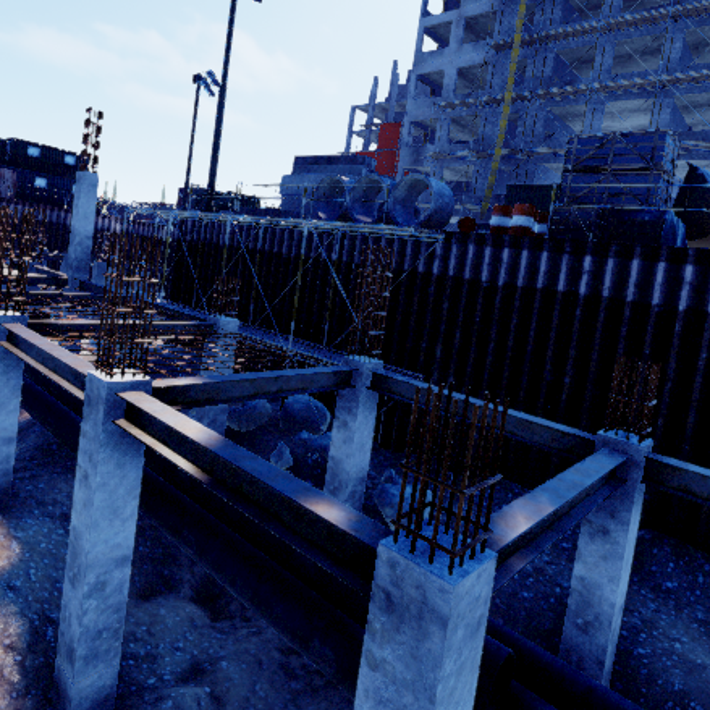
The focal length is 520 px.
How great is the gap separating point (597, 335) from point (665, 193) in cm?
393

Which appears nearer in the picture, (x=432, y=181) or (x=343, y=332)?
(x=432, y=181)

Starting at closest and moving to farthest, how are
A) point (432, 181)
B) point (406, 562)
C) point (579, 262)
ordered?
point (406, 562)
point (579, 262)
point (432, 181)

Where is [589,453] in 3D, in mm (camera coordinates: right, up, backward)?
(3497, -1419, -7878)

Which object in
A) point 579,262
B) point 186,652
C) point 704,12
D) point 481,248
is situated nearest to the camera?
point 186,652

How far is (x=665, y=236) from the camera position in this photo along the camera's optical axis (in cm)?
1148

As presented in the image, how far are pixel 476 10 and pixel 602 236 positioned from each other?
117ft

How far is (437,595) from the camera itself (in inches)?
136

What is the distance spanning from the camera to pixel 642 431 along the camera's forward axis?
7.32 meters

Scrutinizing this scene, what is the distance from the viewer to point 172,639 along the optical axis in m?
9.45

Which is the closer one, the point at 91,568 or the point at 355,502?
the point at 91,568

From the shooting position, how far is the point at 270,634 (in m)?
9.70

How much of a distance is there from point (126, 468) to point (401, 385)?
5.03 meters

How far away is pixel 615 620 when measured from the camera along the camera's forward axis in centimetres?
772

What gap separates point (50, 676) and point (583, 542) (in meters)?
7.88

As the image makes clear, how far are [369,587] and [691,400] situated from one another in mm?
9287

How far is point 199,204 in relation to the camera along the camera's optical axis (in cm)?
3924

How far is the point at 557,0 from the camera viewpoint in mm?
34096

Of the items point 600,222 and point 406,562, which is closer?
point 406,562

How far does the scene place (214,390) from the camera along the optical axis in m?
8.13

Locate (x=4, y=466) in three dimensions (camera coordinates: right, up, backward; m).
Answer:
(-6.92, -2.13, -10.59)

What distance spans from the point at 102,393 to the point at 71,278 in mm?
15735

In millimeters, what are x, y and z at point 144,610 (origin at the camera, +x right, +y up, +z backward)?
(-3831, -4590, -10075)
